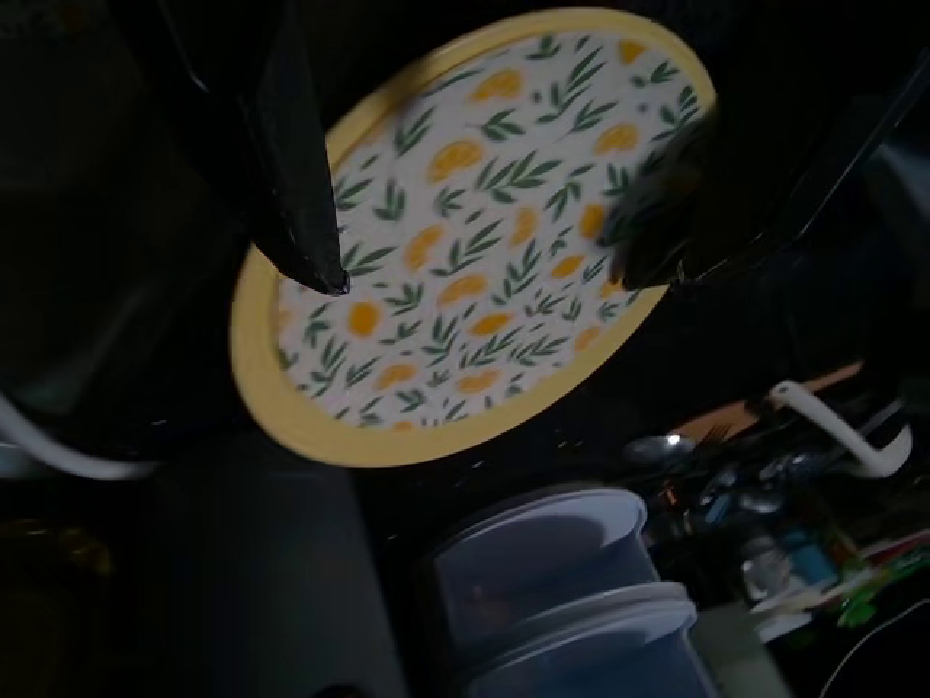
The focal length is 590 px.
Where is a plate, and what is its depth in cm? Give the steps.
Position in the image: (496, 170)
Edge pixels: (275, 438), (675, 38)
Span in the image = sqrt((675 - 275)^2 + (438 - 38)^2) = 566 px
Physical span ≈ 17.9 cm
Distance from the camera = focal length * physical span / span in the image = 590 * 17.9 / 566 = 18.7 cm
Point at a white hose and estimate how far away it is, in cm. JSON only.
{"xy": [114, 468], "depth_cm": 23.0}
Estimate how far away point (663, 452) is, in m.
0.419
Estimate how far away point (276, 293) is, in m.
0.172
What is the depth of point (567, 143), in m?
0.181
